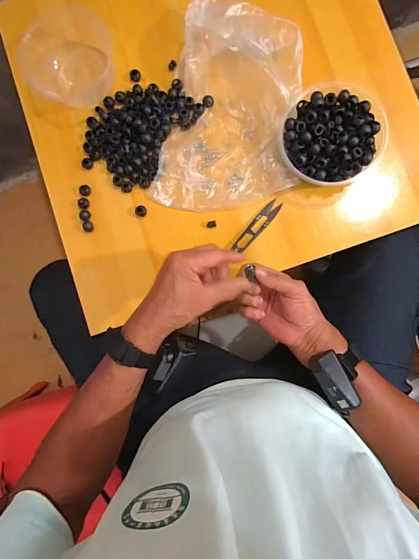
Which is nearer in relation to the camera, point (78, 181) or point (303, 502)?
point (303, 502)

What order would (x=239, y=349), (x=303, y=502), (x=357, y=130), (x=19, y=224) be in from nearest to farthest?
1. (x=303, y=502)
2. (x=357, y=130)
3. (x=239, y=349)
4. (x=19, y=224)

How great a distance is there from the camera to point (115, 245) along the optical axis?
526 millimetres

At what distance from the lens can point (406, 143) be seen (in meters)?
0.457

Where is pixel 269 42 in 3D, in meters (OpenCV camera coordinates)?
(0.091, -0.353, 0.466)

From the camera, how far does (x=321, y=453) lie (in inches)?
11.28

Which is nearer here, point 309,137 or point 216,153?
point 309,137

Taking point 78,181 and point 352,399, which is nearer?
point 352,399

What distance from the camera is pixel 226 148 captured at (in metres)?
0.500

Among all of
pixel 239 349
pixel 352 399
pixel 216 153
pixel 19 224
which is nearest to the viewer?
pixel 352 399

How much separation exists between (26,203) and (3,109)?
43.4cm

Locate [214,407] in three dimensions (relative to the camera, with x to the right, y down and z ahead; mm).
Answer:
(6, 138, 349)

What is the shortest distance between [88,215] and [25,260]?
0.877 m

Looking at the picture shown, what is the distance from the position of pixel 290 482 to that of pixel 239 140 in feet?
1.483

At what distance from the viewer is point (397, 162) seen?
0.459m

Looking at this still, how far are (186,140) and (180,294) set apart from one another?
274 mm

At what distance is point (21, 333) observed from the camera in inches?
49.63

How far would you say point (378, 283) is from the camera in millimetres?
470

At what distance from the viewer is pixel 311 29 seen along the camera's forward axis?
1.606 feet

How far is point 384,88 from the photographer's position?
458mm

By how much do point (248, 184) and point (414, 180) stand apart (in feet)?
0.814

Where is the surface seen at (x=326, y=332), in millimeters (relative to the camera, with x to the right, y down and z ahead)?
(153, 68, 408)

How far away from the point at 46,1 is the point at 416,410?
33.00 inches
